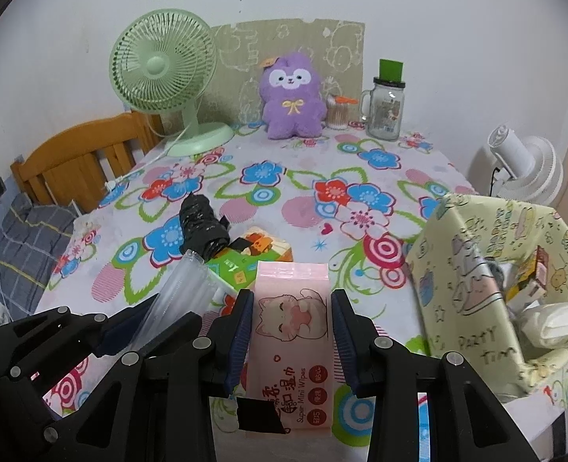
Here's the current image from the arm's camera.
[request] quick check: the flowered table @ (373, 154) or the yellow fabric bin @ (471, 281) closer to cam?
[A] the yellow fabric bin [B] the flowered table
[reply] A
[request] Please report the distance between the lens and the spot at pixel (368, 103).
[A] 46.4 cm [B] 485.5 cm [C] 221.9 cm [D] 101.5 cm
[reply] A
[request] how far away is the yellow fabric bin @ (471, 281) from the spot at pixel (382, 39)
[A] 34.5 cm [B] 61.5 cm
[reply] B
